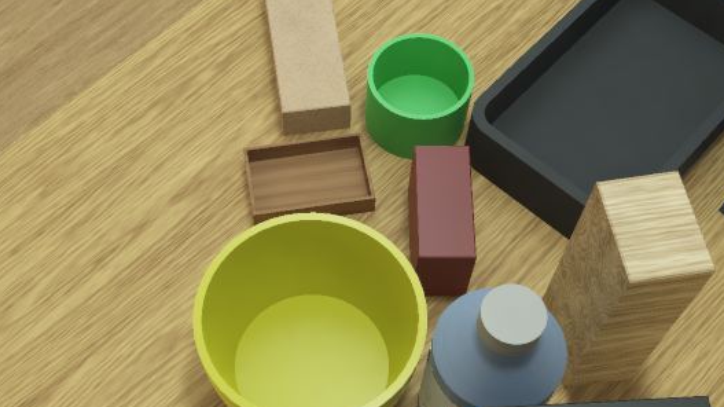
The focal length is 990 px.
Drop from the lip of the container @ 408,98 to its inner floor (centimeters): 3.8 cm
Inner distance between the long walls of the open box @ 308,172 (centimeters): 4.5 cm
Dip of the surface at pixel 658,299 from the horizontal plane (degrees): 90°
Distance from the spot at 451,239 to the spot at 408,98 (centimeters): 13.9 cm
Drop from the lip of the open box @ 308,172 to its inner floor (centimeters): 1.4 cm
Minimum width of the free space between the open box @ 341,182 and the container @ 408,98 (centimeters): 0.9 cm
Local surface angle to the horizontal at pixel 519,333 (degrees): 0°
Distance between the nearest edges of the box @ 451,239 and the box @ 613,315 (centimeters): 4.5 cm
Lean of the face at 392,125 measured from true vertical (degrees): 0°
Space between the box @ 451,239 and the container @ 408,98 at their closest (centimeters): 2.3 cm
